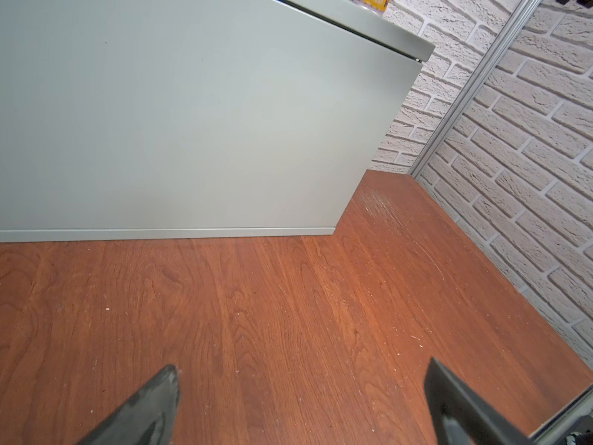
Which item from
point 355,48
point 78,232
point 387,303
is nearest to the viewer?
point 355,48

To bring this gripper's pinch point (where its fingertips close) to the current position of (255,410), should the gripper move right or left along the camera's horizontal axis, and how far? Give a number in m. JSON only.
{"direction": "left", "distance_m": 0.050}

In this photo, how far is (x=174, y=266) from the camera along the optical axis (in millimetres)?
392

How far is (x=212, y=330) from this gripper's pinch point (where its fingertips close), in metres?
0.289

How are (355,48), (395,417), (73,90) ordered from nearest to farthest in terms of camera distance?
(73,90) → (355,48) → (395,417)

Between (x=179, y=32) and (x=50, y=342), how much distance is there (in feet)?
1.111

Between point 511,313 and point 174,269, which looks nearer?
point 174,269

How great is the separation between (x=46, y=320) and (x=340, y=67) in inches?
17.77

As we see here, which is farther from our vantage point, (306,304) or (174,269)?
(306,304)

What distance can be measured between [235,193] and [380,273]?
338mm

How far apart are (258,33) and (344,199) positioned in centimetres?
30.1

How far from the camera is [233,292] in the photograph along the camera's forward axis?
0.390 meters

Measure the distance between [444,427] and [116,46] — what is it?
1.149 ft

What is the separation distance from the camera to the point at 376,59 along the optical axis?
13.05 inches

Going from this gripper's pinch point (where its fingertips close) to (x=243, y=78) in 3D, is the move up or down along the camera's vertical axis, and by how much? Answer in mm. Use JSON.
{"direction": "up", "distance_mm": 210}

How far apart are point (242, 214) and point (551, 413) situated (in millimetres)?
643

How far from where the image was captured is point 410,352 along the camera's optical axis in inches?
16.38

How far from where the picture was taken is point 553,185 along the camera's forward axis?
0.633 m

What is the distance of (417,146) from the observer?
93.3cm

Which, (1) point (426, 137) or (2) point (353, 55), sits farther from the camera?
(1) point (426, 137)

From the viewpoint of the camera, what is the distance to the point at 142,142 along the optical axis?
31.1 cm

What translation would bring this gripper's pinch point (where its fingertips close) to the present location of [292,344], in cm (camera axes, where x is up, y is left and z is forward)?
(-11.3, 0.8, 27.0)

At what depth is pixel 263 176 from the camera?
39.9 centimetres

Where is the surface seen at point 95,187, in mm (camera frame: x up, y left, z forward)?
(41, 257, 330)

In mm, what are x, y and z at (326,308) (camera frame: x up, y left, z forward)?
(-138, -52, 423)

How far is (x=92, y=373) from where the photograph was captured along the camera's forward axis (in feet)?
0.898

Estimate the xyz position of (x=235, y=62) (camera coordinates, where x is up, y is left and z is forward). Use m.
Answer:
(0.164, 0.067, 0.284)
